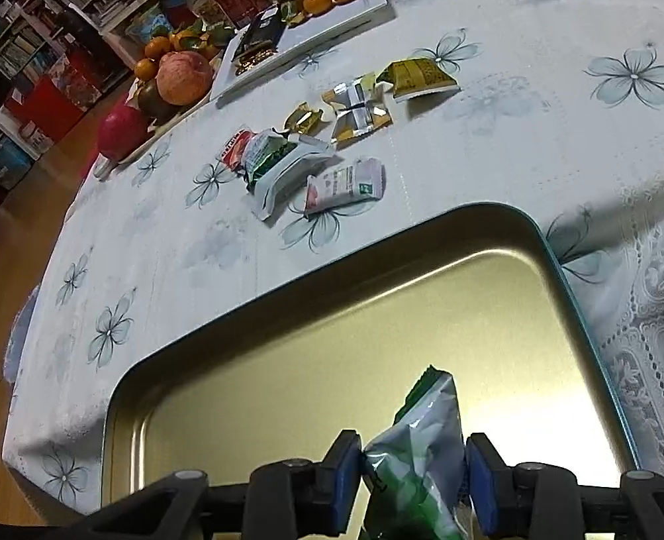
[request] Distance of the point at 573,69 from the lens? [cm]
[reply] Roughly 32.0 centimeters.
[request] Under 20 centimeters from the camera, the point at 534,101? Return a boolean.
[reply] False
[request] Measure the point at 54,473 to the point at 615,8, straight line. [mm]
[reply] Roughly 719 millimeters in a straight line.
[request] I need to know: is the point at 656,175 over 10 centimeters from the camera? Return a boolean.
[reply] True
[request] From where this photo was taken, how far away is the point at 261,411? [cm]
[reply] It's 28.7 centimeters away.
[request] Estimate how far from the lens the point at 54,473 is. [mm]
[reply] 448 millimeters.
